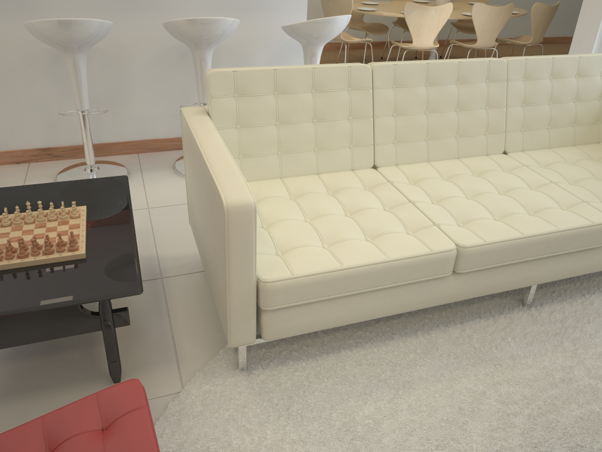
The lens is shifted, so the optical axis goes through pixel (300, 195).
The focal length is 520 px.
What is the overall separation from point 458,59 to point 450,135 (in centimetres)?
38

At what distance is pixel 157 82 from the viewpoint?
3.55 meters

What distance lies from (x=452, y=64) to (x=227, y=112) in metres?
1.17

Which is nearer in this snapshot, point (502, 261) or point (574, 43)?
point (502, 261)

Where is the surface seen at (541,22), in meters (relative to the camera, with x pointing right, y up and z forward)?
(2.58, 1.85, 5.59)

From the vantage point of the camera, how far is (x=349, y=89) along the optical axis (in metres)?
2.46

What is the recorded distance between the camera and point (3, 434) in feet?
4.22

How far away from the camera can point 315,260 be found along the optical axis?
1843 millimetres

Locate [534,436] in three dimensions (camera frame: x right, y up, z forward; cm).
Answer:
(78, -80, 173)

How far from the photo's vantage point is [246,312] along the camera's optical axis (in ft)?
5.82

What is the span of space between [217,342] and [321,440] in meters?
0.60

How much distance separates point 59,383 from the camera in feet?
6.10

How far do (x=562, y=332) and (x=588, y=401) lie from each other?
373mm

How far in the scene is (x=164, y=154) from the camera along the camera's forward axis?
12.2 feet

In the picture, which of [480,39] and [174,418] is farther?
[480,39]

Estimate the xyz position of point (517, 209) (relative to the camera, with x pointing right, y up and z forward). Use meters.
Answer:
(0.94, -0.06, 2.27)

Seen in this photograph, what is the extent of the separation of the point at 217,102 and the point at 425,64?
1047 millimetres

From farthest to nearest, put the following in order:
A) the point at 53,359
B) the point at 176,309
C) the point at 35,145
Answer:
1. the point at 35,145
2. the point at 176,309
3. the point at 53,359

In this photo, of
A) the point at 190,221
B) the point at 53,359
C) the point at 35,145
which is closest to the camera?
the point at 53,359

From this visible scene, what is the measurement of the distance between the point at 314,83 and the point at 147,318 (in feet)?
4.14

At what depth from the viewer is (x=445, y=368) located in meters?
2.00

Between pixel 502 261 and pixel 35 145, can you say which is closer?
pixel 502 261

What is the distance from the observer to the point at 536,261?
2179 millimetres
